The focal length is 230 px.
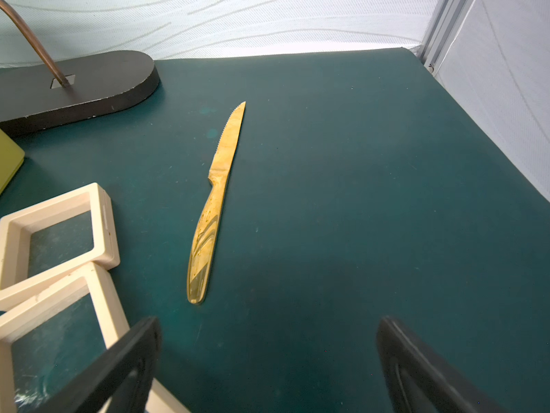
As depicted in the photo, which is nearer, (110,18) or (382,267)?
(382,267)

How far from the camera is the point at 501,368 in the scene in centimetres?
15.0

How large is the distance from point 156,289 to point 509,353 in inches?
9.24

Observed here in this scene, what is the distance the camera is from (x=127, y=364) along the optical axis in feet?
0.240

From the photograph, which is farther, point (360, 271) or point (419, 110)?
point (419, 110)

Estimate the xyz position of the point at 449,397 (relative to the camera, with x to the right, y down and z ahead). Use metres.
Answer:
(0.045, 0.046, 0.064)

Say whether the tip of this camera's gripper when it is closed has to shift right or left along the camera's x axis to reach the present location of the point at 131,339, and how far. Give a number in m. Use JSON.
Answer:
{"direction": "left", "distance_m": 0.049}

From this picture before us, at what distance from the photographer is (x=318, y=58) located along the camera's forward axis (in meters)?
0.379

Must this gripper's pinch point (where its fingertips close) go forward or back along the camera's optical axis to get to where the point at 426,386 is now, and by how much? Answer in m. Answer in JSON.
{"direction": "back", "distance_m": 0.024}

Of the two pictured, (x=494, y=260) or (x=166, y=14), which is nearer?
(x=494, y=260)

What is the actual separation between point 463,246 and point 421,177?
70 millimetres

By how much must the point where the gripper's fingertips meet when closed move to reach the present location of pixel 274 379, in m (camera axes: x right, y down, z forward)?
(0.000, 0.046, 0.044)

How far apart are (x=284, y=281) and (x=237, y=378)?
6.3 centimetres

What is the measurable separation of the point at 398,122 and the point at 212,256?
25.9 centimetres

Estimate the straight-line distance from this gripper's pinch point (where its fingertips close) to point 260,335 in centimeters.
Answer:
6.4

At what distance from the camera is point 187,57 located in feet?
1.240

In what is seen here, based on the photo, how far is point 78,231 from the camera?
0.185 metres

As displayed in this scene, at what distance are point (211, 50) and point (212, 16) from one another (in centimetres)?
4.5

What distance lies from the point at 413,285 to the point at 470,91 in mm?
313

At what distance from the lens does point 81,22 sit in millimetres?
328

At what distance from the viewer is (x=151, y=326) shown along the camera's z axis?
0.289ft

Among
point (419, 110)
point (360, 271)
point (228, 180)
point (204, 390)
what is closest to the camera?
point (204, 390)

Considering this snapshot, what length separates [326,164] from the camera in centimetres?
24.1

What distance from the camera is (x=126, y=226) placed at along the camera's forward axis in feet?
0.626

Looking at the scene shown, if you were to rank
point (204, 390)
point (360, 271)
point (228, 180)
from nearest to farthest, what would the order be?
point (204, 390)
point (360, 271)
point (228, 180)

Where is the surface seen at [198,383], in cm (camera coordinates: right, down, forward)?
(-4.5, 9.7, 13.5)

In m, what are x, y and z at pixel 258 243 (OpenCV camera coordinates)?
(-0.014, 0.028, 0.188)
